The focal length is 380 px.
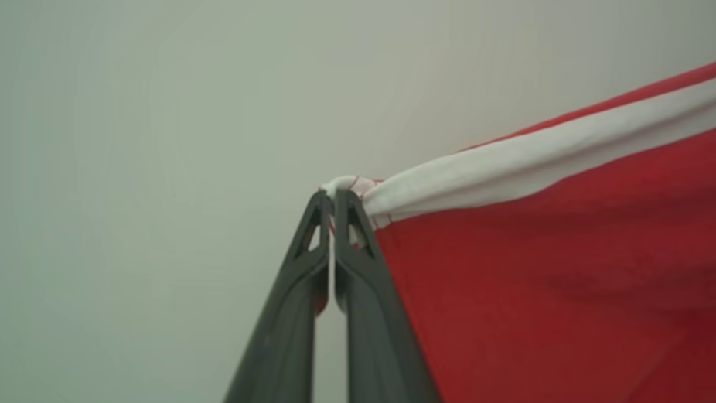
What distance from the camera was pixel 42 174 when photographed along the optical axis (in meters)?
0.272

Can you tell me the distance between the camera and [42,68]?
0.267 meters

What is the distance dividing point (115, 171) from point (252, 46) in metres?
0.155

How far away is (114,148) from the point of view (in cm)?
29.2

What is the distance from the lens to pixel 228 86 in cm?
30.6

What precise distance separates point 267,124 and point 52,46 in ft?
0.589

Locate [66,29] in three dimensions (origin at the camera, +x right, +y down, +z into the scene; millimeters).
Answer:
(-230, -136, 267)

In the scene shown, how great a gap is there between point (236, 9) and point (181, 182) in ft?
0.503

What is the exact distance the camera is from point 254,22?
11.81 inches

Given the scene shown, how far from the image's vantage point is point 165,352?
1.118 ft

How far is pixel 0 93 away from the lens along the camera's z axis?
259 mm

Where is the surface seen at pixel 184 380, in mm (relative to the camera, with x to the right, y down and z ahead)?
(-167, 173, 349)

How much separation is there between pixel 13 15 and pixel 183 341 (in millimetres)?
308

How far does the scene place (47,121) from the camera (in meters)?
0.273
